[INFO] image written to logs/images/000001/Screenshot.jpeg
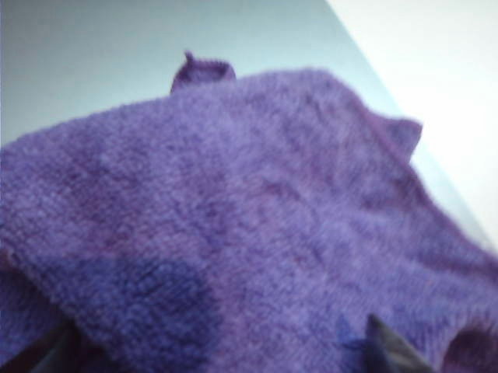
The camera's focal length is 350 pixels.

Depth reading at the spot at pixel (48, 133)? About 11.1 centimetres.
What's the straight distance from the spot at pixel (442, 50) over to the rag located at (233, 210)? About 24.0 centimetres.
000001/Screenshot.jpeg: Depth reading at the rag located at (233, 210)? About 11.3 centimetres.
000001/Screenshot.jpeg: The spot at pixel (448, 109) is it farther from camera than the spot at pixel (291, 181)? Yes.
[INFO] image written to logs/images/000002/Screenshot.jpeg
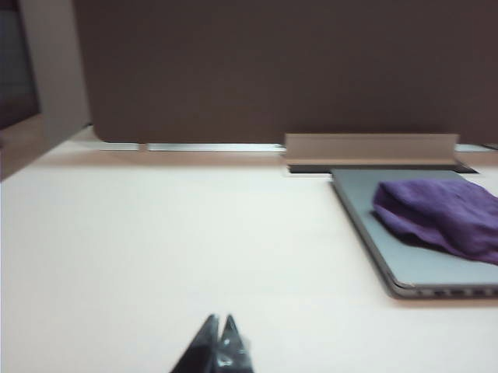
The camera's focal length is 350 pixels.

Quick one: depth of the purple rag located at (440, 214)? About 42.3 centimetres.
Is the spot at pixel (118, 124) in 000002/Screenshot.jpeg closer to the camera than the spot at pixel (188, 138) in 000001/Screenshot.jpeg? No.
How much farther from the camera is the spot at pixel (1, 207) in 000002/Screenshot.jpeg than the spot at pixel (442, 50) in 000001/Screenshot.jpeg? 29.7 centimetres.
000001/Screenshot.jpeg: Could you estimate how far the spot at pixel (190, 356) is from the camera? About 9.1 centimetres.
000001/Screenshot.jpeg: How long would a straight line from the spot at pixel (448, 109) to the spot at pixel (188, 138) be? About 19.5 centimetres.
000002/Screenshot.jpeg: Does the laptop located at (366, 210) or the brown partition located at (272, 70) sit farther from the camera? The brown partition.
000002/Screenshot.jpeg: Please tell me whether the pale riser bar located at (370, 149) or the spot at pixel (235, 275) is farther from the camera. The pale riser bar located at (370, 149).
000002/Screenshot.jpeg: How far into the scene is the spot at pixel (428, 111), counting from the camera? About 78.3 centimetres.
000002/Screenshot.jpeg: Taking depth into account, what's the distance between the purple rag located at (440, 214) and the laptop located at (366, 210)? About 10.3 centimetres.
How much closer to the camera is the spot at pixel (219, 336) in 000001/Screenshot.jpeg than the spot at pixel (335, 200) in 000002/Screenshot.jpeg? 49.6 centimetres.
